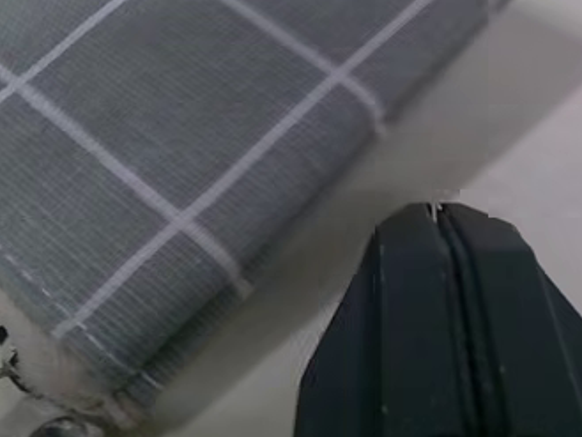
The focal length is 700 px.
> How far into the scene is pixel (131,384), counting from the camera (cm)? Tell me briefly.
Relative to the camera, pixel (131,384) sits at a depth of 9.2 cm.
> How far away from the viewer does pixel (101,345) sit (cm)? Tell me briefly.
Pixel (101,345) sits 9.0 cm from the camera.
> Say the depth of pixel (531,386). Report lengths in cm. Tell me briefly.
Along the camera's viewing axis, pixel (531,386) is 5.9 cm out.
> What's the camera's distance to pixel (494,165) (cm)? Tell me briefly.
Relative to the camera, pixel (494,165) sits at a depth of 13.1 cm.
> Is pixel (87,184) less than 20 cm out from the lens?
yes
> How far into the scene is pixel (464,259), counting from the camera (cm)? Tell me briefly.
Seen from the camera, pixel (464,259) lies at a depth of 7.4 cm.
